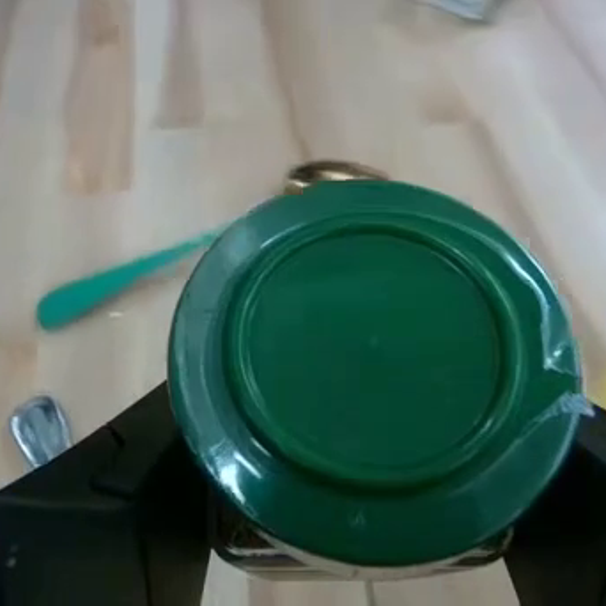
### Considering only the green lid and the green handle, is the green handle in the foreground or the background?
the background

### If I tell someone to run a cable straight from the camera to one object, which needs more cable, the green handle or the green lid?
the green handle

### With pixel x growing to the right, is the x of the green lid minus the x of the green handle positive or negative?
positive

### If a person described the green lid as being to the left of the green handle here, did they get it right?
no

